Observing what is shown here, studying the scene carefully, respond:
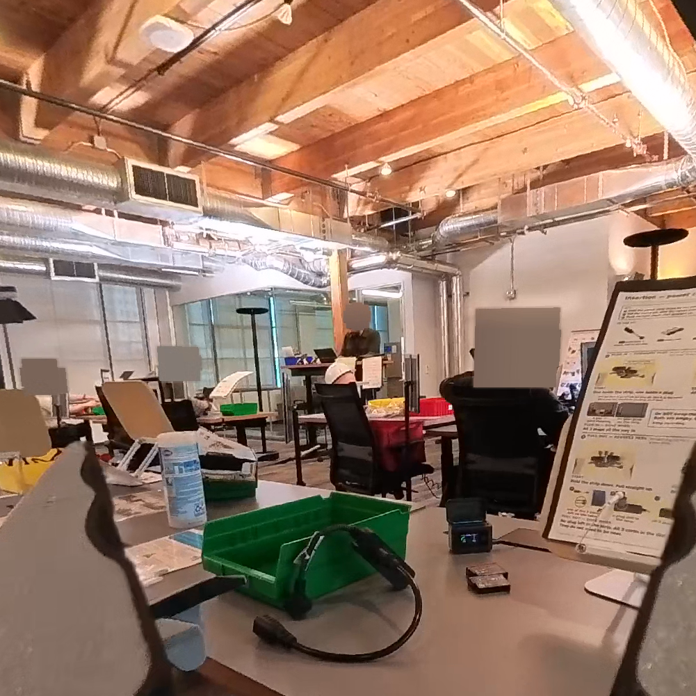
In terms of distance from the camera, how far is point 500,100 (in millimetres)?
4958

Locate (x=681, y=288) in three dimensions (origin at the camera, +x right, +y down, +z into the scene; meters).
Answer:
(0.518, -0.082, 0.862)

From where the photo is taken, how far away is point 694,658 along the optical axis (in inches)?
2.43

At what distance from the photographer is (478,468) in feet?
9.261

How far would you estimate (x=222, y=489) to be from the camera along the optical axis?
1.483 m

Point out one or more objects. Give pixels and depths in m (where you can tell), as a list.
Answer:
- green bin [298,541]
- instruction sheet [695,404]: 0.709 m

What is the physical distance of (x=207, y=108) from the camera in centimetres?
555.4

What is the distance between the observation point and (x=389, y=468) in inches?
124.94

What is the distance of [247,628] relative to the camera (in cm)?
70.3

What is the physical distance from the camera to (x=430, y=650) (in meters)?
0.605
